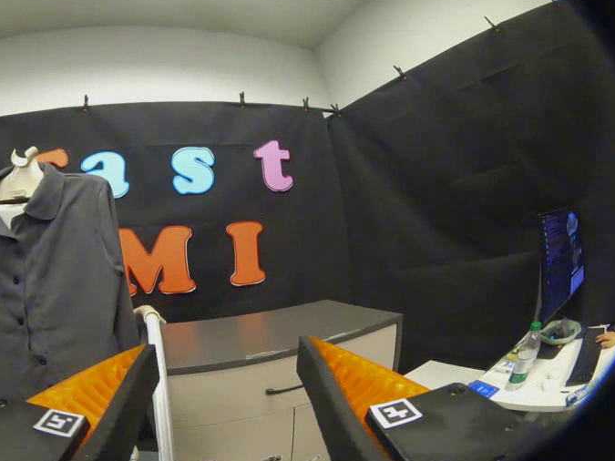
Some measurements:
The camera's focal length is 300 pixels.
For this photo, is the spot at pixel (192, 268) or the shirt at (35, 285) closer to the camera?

The shirt at (35, 285) sits closer.

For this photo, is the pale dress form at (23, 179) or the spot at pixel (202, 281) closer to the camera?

The pale dress form at (23, 179) sits closer.

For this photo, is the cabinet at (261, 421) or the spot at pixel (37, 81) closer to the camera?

The cabinet at (261, 421) sits closer.

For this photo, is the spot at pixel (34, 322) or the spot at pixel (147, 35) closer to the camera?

The spot at pixel (34, 322) sits closer.

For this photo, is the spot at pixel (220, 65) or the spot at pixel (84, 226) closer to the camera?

The spot at pixel (84, 226) sits closer.

